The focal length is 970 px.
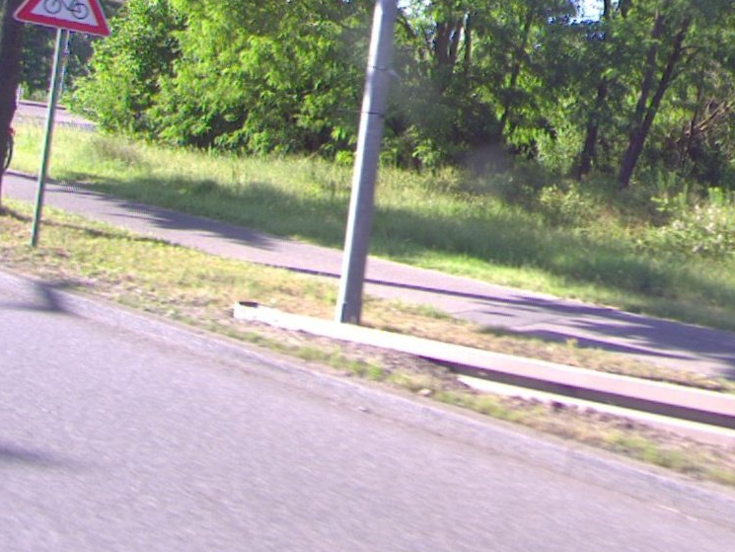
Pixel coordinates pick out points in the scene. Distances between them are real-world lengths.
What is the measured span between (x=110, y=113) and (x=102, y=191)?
13.0 m

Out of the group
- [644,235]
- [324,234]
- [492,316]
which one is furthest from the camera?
[644,235]

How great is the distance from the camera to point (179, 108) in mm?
28062

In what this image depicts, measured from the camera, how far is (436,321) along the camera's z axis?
8582 millimetres

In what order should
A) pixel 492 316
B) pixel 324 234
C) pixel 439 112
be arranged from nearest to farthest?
pixel 492 316, pixel 324 234, pixel 439 112

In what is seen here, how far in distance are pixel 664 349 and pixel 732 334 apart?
57.5 inches

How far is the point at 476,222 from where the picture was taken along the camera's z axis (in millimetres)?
16121

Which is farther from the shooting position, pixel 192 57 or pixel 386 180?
pixel 192 57

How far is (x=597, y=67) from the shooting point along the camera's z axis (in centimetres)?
1967

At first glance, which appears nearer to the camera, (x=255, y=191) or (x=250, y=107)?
(x=255, y=191)

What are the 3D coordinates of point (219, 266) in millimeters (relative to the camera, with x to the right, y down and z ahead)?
(-1423, -118, 10476)

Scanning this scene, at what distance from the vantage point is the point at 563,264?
12.3 meters

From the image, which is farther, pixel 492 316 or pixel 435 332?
pixel 492 316

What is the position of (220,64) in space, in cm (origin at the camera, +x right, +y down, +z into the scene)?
(-344, -494, 2476)

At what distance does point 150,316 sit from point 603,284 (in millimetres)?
5839

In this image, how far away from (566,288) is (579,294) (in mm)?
681

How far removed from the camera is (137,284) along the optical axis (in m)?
9.17

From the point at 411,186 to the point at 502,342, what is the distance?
44.0 ft

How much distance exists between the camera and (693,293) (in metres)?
11.2

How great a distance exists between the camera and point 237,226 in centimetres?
1451

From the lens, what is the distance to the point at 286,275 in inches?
405

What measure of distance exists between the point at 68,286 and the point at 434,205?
32.9 feet

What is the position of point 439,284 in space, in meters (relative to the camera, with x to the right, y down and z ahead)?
(0.80, 0.10, 10.92)
